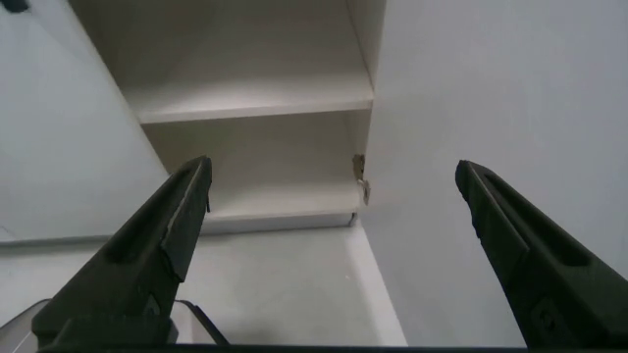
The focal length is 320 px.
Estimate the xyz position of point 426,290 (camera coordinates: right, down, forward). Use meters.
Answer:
(0.155, 0.156, 0.435)

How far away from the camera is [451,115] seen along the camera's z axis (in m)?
0.290

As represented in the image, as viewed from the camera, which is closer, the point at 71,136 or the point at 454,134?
the point at 454,134

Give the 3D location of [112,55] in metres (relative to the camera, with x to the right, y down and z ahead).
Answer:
(-0.376, -0.228, 0.602)

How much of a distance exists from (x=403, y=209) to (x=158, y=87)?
17.59 inches

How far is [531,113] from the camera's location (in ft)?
0.662

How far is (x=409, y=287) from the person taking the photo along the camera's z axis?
0.497 meters

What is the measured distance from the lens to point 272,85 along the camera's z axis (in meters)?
0.541

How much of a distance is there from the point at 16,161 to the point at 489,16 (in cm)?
69.0

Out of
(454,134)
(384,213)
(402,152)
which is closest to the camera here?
(454,134)

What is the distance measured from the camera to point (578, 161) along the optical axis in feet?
0.581

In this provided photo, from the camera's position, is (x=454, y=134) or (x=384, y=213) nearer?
(x=454, y=134)

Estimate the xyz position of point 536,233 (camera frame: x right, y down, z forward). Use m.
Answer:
(0.062, 0.016, 0.088)

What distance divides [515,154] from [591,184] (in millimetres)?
54

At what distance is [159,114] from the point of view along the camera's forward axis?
19.99 inches

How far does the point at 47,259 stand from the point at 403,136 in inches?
36.10

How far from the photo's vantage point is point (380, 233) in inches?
23.42

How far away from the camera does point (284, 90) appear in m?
0.533

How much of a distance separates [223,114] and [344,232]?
17.66 inches

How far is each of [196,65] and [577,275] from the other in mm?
618

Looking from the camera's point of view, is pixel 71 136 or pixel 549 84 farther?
pixel 71 136

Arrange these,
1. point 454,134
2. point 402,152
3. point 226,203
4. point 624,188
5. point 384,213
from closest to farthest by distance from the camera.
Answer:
point 624,188 < point 454,134 < point 402,152 < point 384,213 < point 226,203

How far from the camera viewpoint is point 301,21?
0.673 metres
